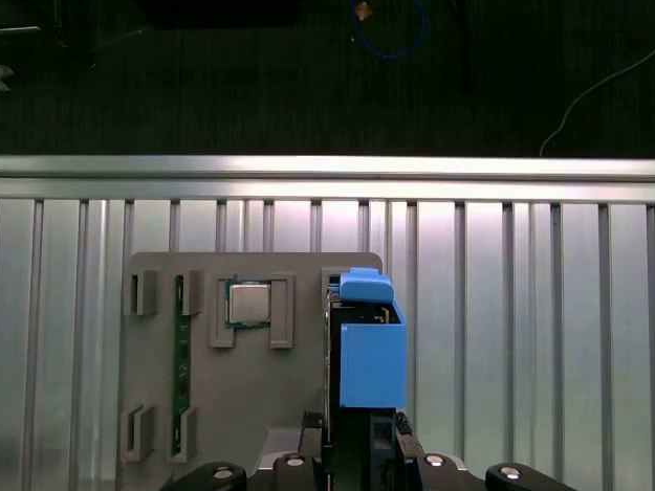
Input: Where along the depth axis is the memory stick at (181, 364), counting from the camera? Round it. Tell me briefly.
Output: The range from the camera to the memory stick at (181, 364) is 0.32m.
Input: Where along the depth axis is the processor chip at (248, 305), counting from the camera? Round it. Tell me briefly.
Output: The range from the camera to the processor chip at (248, 305) is 0.32m.
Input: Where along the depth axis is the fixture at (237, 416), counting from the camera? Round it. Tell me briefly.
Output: The range from the camera to the fixture at (237, 416) is 0.33m.
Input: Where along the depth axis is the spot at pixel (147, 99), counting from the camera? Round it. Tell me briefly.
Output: The range from the camera to the spot at pixel (147, 99) is 1.19m.
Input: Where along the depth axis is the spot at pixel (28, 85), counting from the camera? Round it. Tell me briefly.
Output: The range from the camera to the spot at pixel (28, 85) is 1.21m.
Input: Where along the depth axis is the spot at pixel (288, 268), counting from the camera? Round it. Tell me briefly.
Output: The range from the camera to the spot at pixel (288, 268) is 0.33m.
